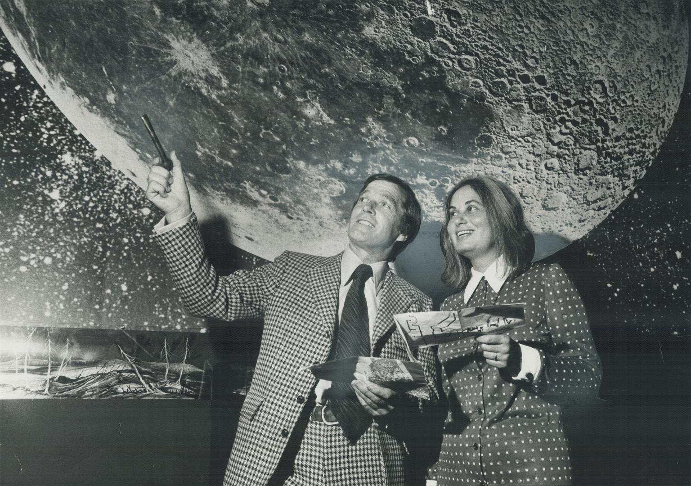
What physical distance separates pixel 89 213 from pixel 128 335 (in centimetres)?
49

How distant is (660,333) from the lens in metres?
2.21

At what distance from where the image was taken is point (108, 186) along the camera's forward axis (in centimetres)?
203

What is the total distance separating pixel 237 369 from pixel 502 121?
144 centimetres

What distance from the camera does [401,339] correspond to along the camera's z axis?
1.88 m

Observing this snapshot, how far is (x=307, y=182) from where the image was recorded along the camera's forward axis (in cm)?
215

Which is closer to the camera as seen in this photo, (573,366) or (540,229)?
(573,366)

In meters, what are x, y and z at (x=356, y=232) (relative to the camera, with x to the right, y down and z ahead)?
(0.04, -0.04, 2.01)

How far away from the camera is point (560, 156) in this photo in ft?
7.16

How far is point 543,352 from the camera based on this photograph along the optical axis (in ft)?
5.28

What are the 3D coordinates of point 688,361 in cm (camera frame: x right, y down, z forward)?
(142, 49, 219)

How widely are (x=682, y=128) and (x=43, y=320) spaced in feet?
8.94

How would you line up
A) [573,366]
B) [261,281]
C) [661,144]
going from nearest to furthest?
1. [573,366]
2. [261,281]
3. [661,144]

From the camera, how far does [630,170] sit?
2244 millimetres

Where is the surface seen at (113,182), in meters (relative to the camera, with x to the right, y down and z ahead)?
(-0.89, -0.23, 2.04)

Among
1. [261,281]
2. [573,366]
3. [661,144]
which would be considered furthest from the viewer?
[661,144]

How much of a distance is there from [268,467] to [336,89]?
142cm

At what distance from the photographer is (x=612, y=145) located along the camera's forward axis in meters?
2.21

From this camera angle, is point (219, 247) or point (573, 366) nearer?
point (573, 366)

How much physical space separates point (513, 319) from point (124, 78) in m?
1.68

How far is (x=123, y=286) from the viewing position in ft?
6.51

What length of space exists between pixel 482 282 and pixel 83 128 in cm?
162

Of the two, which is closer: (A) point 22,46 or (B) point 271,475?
(B) point 271,475
